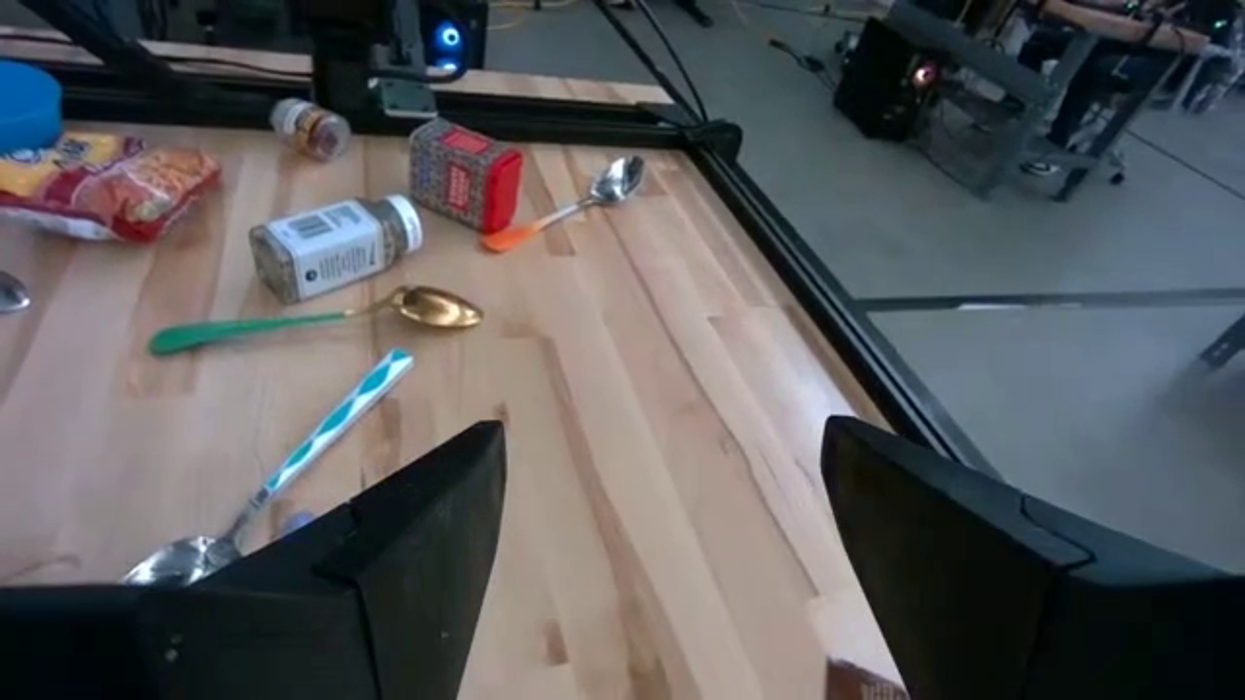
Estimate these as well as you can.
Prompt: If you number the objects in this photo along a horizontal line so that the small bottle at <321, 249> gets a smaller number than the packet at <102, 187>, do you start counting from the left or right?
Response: right

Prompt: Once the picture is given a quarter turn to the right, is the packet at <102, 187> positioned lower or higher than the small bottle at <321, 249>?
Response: higher

